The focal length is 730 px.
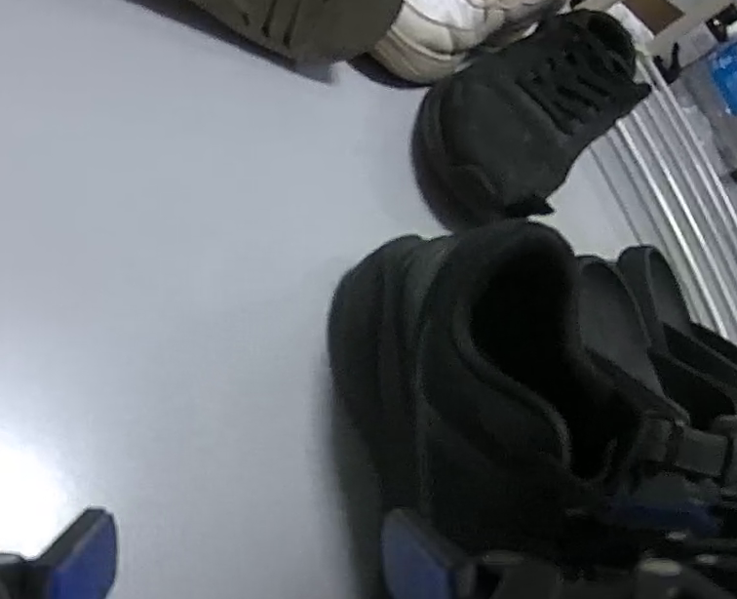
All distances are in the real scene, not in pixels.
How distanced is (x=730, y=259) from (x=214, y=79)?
0.651m

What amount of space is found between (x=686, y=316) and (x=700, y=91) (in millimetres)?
527

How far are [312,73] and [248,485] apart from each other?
0.265 m

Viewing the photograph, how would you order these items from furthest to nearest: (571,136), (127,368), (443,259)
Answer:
(571,136) → (443,259) → (127,368)

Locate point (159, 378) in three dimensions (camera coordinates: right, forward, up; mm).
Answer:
(-84, 281, -32)

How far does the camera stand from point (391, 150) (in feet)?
1.477

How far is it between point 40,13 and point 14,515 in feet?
0.826

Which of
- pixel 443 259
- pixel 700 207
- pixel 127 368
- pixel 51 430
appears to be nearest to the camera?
pixel 51 430

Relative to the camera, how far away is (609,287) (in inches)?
19.34

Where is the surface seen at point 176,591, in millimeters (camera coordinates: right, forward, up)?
(-69, 246, -109)

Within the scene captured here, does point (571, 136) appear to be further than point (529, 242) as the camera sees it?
Yes

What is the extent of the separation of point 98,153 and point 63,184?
27mm

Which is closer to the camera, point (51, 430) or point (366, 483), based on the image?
point (51, 430)

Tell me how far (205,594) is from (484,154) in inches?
11.91

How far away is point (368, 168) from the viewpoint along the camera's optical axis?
16.76 inches

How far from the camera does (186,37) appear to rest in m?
0.379

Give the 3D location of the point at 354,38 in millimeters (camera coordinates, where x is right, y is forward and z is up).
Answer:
(-5, 403, 153)

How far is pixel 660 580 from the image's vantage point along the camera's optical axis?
0.300ft

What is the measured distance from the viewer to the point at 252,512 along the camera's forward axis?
28.2 cm

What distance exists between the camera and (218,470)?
280 mm

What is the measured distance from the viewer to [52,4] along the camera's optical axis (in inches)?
12.95

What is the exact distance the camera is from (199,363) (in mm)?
297

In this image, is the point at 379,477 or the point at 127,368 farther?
the point at 379,477
